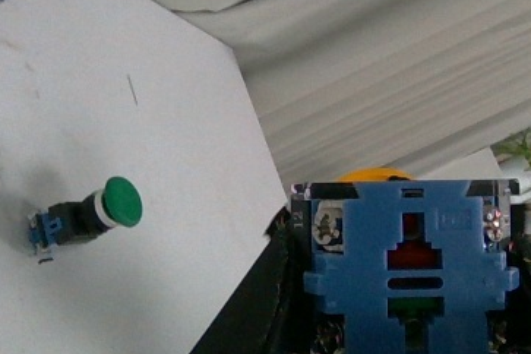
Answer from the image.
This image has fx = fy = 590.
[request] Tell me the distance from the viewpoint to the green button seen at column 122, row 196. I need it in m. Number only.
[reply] 0.41
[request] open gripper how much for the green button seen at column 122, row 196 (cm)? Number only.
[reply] 3
